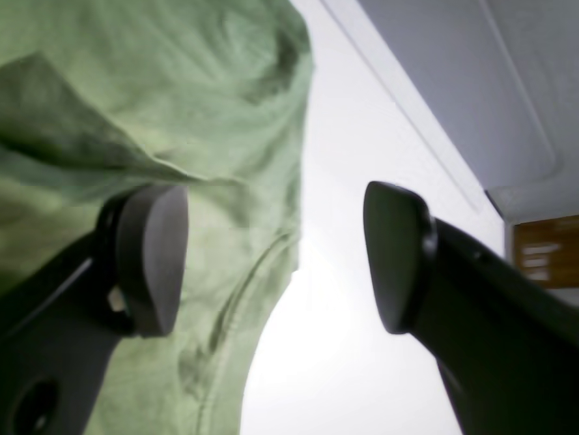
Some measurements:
Input: Kindly provide the distance between the surface at x=153, y=422 and the surface at x=404, y=162.
1) 34.3 centimetres
2) 20.5 centimetres
Output: 1)
Input: For this image, determine the depth of the surface at x=97, y=151.
1) 22.8 centimetres
2) 33.0 centimetres
3) 15.7 centimetres
Output: 3)
Input: If I'm looking through this camera, how far away is the surface at x=452, y=108?
1) 48.6 centimetres
2) 23.1 centimetres
Output: 1)
